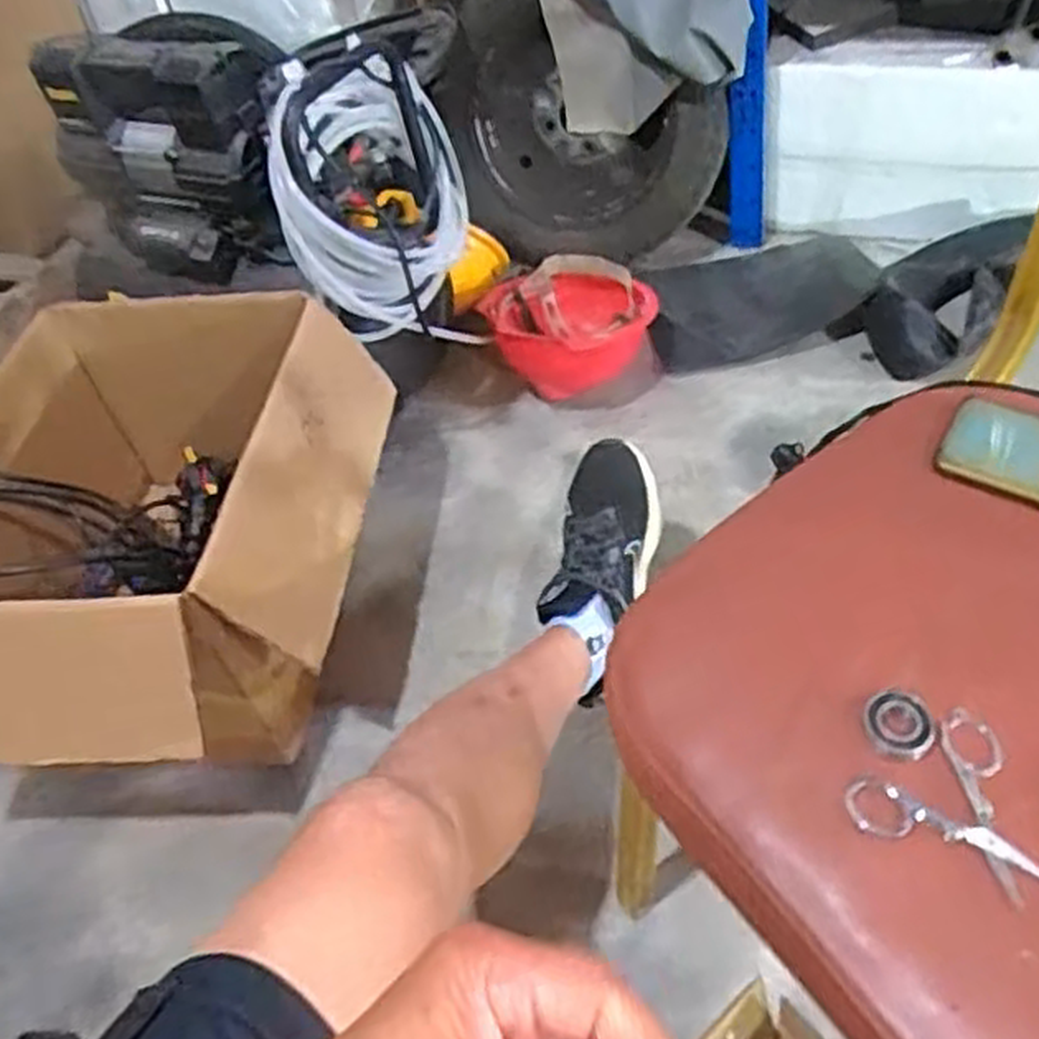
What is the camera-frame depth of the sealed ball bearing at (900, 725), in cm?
49.1
